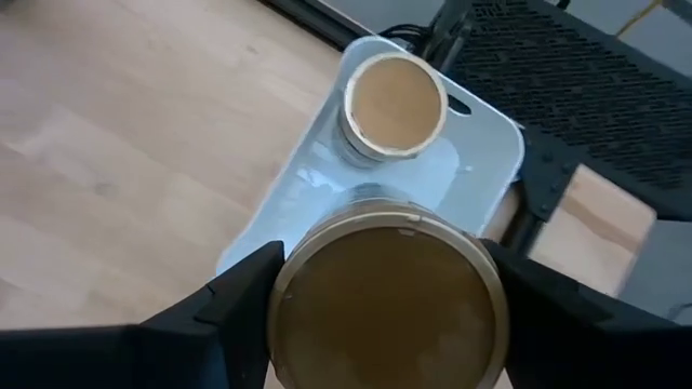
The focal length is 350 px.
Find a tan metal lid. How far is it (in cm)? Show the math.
Location: (387, 311)
Edge pixels: (271, 300), (504, 300)
Span in the image = 504 - 271 = 233 px
Physical span ≈ 5.2 cm
Depth = focal length × physical span / span in the image = 350 × 5.2 / 233 = 7.8 cm
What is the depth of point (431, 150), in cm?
30.6
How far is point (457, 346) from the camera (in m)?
0.078
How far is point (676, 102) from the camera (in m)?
0.650
